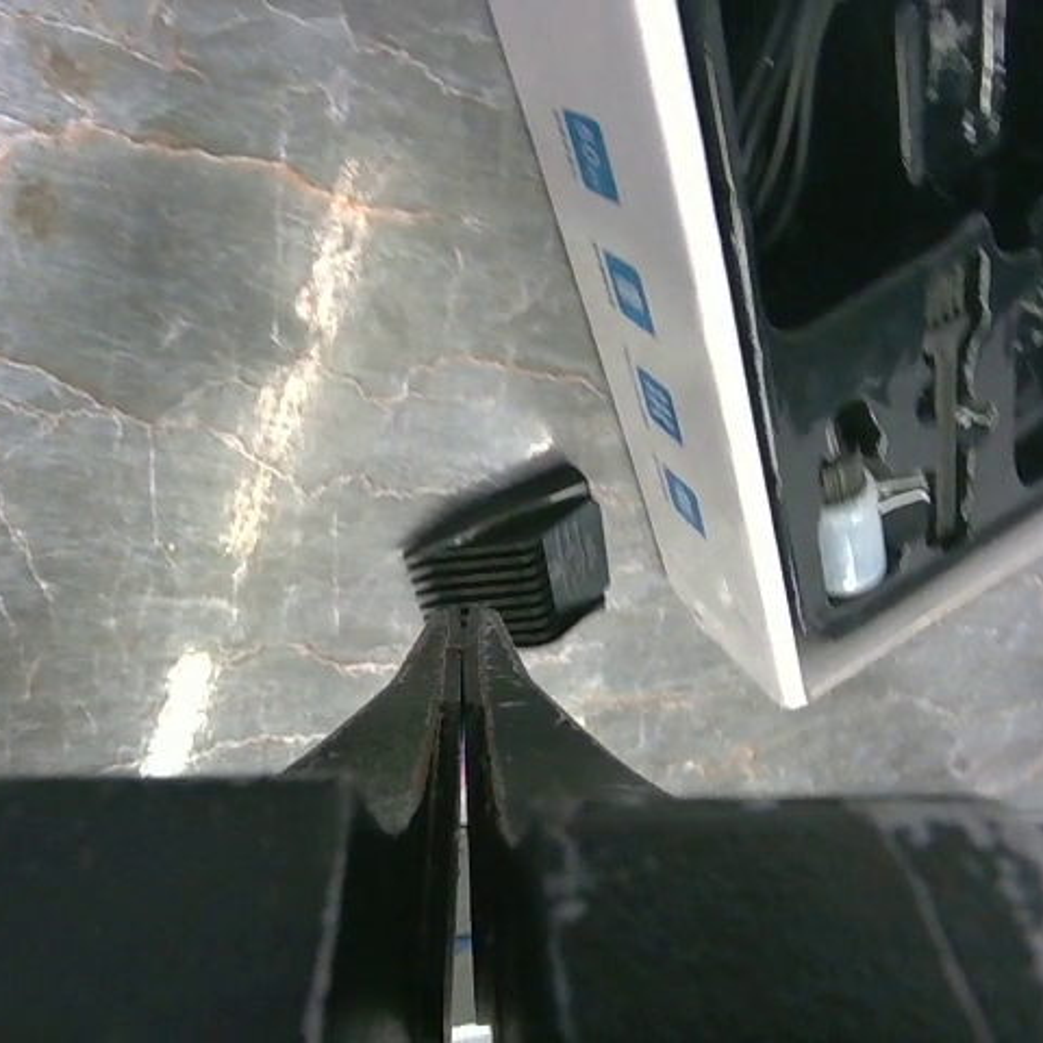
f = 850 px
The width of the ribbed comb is 5.5 cm.
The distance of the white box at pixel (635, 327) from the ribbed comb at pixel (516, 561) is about 7.1 cm.
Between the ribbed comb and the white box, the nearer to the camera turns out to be the white box.
